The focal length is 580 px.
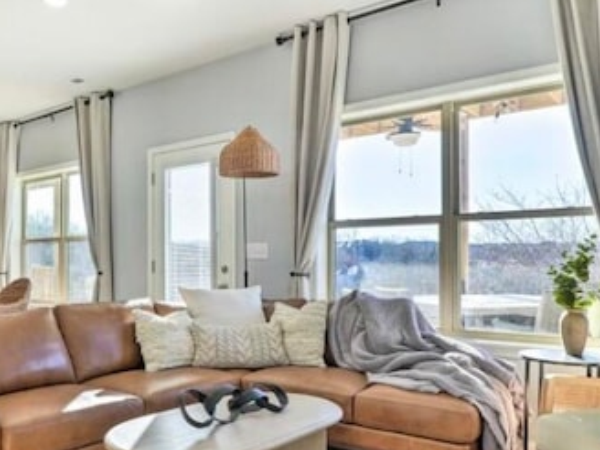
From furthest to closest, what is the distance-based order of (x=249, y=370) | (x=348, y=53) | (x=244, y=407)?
(x=348, y=53) → (x=249, y=370) → (x=244, y=407)

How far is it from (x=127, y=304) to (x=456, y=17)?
112 inches

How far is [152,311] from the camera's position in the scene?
3826 mm

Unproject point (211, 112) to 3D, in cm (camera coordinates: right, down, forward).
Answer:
(-79, -98, 513)

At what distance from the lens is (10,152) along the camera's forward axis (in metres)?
7.02

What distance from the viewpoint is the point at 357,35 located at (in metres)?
4.37

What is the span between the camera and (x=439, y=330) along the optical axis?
4001mm

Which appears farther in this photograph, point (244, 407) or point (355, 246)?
point (355, 246)

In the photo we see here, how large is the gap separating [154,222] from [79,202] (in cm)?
156

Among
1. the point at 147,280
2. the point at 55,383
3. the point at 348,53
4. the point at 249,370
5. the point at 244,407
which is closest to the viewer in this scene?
the point at 244,407

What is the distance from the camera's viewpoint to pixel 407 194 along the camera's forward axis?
4255 mm

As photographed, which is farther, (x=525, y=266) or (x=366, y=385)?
(x=525, y=266)

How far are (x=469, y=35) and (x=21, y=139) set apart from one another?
553cm

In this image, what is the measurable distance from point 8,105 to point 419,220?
4.83 metres

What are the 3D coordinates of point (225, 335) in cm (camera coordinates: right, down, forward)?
(-47, 70, 358)

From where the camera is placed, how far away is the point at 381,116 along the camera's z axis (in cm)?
434

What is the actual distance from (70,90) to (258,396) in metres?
4.56

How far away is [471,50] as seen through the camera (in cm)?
391

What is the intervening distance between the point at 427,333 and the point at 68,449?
2.07 metres

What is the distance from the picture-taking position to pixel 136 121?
572cm

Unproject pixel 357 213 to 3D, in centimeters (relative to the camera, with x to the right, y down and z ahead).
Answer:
(41, -8, 447)

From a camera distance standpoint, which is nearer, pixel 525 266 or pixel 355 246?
pixel 525 266

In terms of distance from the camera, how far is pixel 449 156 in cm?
407
